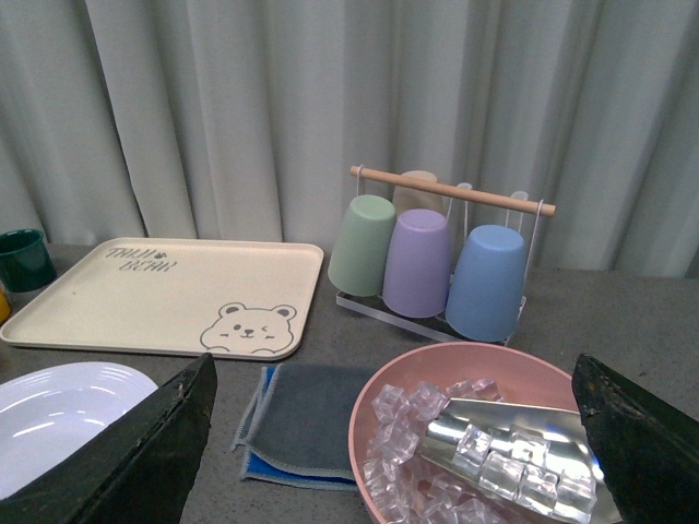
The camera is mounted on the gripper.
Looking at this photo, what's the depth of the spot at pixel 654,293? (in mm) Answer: 632
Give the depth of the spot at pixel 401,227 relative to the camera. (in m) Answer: 0.464
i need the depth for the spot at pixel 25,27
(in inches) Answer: 22.0
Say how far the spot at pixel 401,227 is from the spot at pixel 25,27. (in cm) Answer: 55.4
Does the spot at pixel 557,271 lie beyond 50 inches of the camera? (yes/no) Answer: no
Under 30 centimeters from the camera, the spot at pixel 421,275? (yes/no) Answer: no
